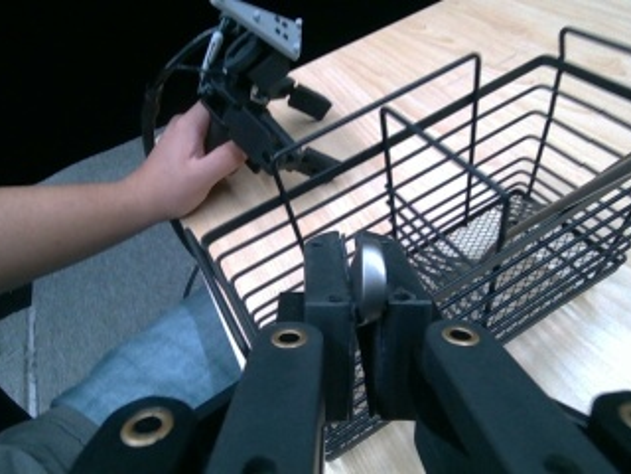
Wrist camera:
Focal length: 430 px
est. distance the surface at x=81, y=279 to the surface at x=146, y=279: 22.2 centimeters
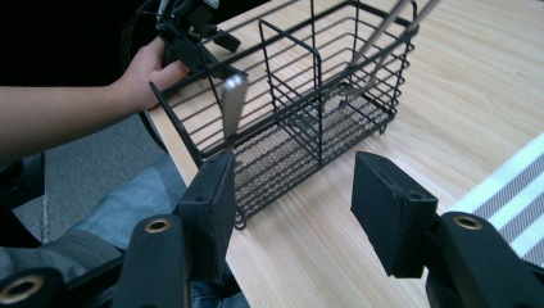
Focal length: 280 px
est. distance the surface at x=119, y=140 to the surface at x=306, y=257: 133.3 centimeters
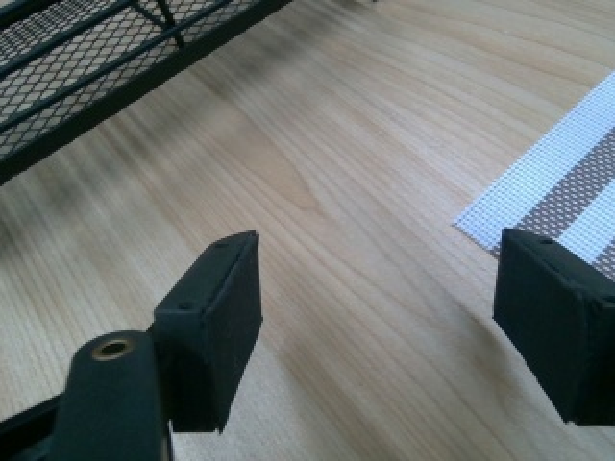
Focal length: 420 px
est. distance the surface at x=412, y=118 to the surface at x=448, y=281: 6.5 centimeters
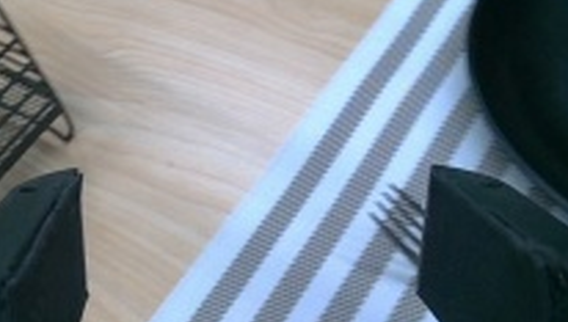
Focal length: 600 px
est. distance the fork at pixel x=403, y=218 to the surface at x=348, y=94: 7.2 centimeters
